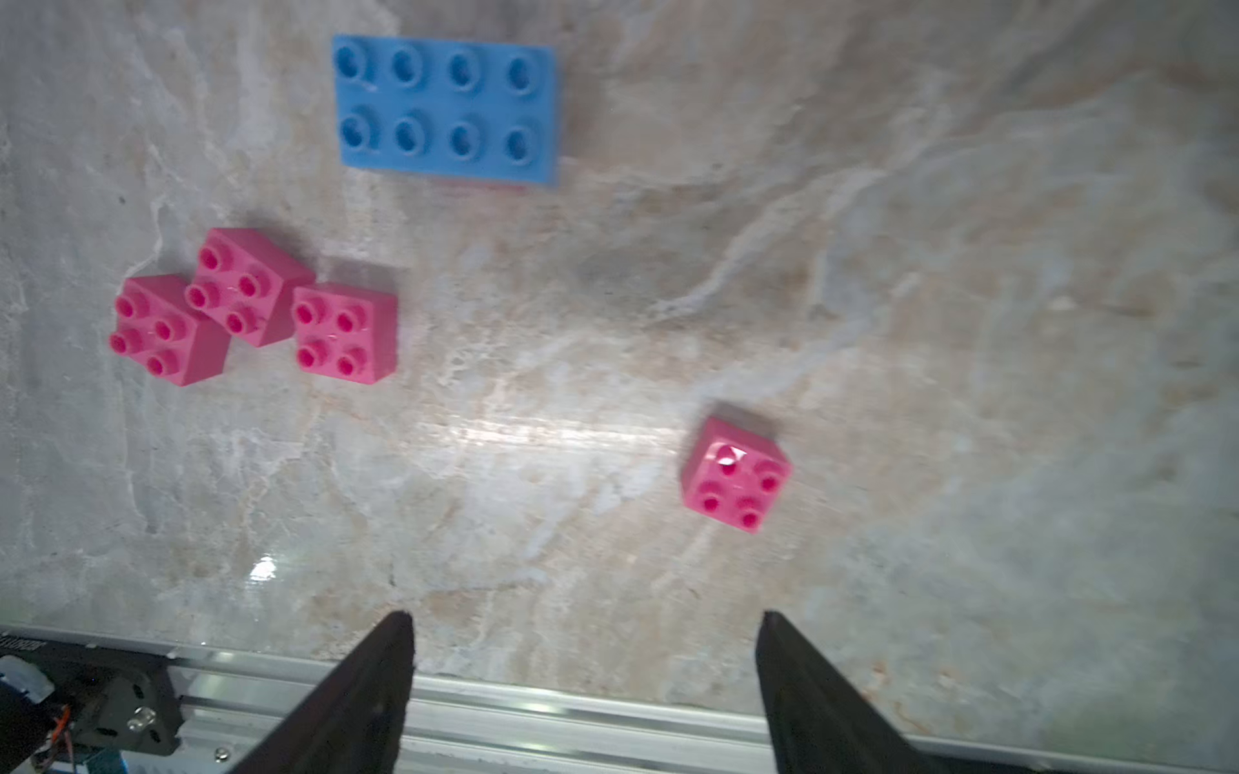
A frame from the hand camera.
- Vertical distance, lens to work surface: 6.9 inches
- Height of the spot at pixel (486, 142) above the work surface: 1.6 inches
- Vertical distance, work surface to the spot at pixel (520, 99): 1.6 inches
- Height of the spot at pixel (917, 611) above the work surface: 0.0 inches
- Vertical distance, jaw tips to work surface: 3.9 inches
